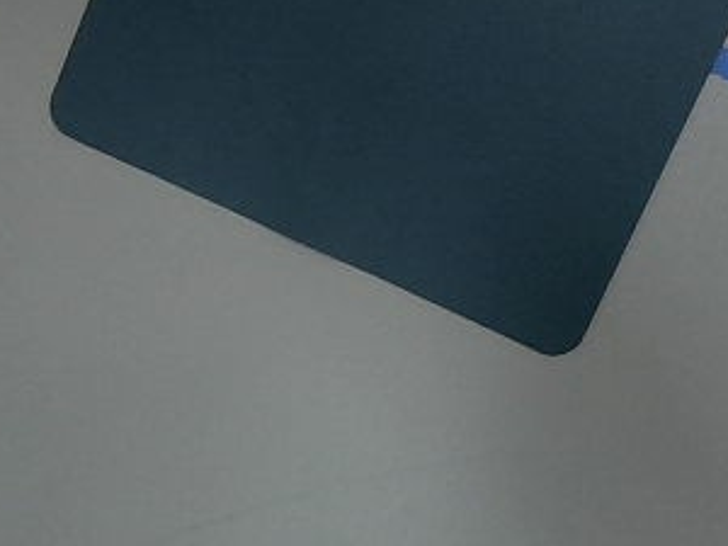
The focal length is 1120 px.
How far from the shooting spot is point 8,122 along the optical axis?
0.412m

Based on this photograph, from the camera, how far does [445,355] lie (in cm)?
40.7

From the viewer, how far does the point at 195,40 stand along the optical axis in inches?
15.55

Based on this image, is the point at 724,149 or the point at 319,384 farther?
the point at 319,384

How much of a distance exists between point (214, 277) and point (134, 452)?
7.4 cm

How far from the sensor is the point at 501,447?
1.352 ft

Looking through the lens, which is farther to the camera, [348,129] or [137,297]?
[137,297]

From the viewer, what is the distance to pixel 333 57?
38.9 cm

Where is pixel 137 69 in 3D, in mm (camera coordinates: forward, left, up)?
(400, 80, 72)

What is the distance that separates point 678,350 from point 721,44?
0.357 ft

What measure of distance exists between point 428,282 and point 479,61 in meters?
0.081

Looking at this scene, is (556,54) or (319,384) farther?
(319,384)

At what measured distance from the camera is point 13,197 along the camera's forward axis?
0.418 meters

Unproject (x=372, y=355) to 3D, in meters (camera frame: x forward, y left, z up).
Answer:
(0.411, -0.003, -0.029)

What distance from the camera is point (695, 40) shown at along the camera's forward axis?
37.0 centimetres

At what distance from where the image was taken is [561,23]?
1.230ft

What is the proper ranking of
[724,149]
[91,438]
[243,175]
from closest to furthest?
[724,149]
[243,175]
[91,438]

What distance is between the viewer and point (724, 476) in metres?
0.402

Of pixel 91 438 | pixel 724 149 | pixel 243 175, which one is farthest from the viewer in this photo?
pixel 91 438

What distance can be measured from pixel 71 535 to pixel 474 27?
242mm

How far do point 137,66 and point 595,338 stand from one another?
0.621 ft

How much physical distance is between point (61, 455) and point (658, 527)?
0.222 meters

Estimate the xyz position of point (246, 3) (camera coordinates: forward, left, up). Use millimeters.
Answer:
(390, 41, 94)
